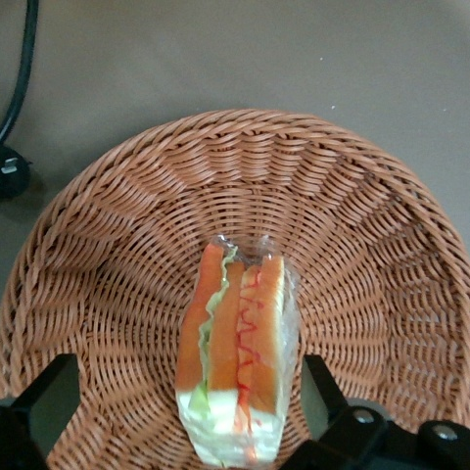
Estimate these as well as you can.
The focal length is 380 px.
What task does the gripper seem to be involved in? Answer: Picking up or placing wrapped food
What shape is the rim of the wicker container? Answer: The rim is round.
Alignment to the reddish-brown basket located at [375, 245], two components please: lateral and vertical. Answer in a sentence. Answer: I'd say 4.8 in right and 1.2 in up.
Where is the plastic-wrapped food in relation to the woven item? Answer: Inside it
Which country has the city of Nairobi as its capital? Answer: Nairobi is the capital of Kenya.
